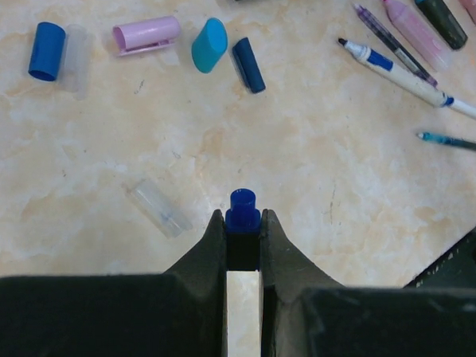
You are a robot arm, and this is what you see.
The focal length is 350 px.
Q1. What length does the small blue cap at (51, 35) have? [millimetres]
A1. 34

Q2. Tell me which of the small blue cap at (51, 35) and the purple pen at (372, 21) is more distant from the lens.
A2. purple pen

Q3. The small blue cap at (51, 35) to the purple pen at (372, 21), how far? [millimetres]
A3. 276

